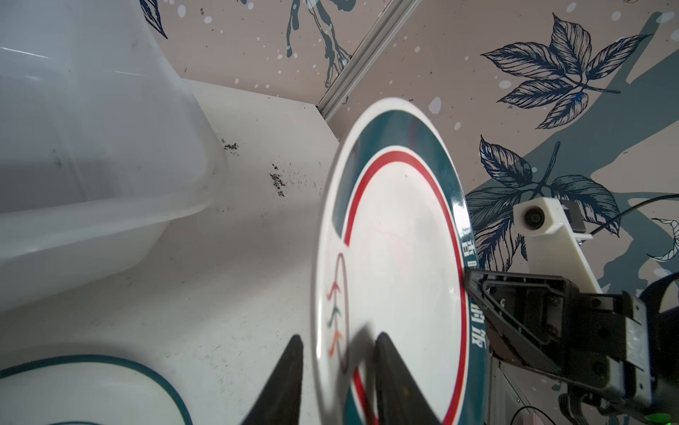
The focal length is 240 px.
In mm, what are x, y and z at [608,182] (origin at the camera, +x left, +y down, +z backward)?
(-479, -40, -422)

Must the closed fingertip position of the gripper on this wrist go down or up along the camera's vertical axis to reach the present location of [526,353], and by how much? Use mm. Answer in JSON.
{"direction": "down", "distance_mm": 47}

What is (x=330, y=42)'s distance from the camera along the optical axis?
559 mm

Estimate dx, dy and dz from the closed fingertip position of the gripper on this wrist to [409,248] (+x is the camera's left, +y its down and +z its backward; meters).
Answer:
(-0.042, -0.029, -0.045)

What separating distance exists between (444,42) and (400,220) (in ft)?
1.85

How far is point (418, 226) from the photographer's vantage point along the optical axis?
15.1 cm

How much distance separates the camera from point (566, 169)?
45.0cm

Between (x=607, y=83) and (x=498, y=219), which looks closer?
(x=607, y=83)

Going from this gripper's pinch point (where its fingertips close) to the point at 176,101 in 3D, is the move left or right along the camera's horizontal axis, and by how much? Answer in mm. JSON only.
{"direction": "left", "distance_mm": 123}

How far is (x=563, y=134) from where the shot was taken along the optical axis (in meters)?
0.44

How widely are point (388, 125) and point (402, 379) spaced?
98 millimetres

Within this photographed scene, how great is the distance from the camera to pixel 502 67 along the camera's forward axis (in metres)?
0.48

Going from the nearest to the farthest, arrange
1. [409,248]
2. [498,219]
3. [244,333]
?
1. [409,248]
2. [244,333]
3. [498,219]

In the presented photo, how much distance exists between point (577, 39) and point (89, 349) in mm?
749

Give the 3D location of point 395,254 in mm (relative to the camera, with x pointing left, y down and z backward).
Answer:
(-30, 24, -127)

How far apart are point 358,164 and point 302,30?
0.52 meters

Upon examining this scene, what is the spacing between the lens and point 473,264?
197mm

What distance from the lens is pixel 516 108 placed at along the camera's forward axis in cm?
47.5

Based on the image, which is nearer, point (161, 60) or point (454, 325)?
point (454, 325)

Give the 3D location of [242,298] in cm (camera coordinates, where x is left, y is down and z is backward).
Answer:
(11.3, 10.0, -28.1)

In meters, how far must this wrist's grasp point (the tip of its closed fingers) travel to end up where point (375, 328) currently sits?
0.02

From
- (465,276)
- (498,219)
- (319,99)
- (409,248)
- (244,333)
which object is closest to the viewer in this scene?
(409,248)

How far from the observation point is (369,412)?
0.08 metres

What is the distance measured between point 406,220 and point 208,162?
14.0 centimetres

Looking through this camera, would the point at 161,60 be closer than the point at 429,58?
Yes

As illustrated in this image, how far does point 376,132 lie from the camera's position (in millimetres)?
110

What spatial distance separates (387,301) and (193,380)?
0.21 metres
